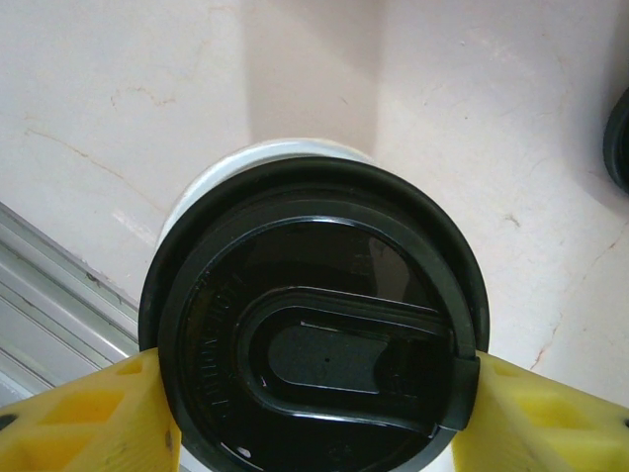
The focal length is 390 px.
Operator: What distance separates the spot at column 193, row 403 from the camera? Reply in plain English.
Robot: 8.7cm.
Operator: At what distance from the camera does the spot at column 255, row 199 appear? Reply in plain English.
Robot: About 9.0cm.
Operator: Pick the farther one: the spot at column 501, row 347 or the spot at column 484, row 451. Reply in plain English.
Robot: The spot at column 501, row 347 is the more distant one.
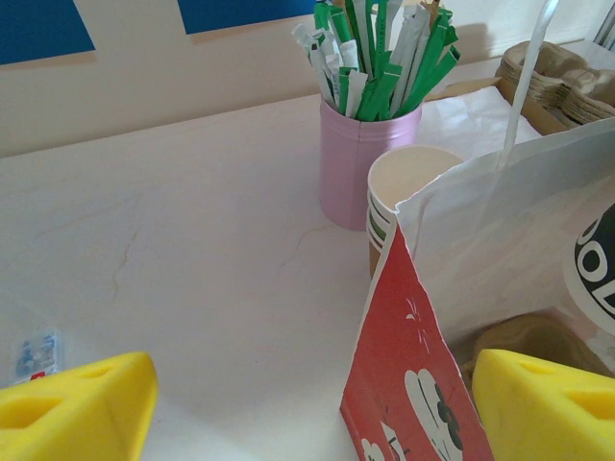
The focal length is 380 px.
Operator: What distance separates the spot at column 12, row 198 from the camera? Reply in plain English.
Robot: 51.4cm.
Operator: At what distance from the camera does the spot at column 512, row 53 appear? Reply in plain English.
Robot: About 57.3cm.
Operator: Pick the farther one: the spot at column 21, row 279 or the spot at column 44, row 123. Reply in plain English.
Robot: The spot at column 44, row 123 is the more distant one.
